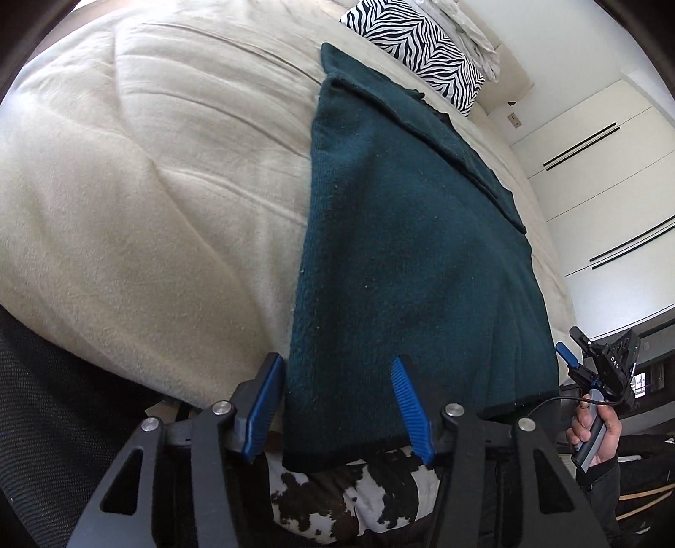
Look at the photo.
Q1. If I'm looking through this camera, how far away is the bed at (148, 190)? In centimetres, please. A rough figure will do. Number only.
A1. 9

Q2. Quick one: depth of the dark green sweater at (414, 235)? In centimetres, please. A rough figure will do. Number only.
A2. 20

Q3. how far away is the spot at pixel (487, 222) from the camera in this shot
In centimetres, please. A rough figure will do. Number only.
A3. 33

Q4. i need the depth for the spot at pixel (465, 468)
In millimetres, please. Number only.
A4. 47

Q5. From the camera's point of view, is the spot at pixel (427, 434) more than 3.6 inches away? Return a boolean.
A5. False

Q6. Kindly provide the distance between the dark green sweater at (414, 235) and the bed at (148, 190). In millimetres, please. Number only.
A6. 187

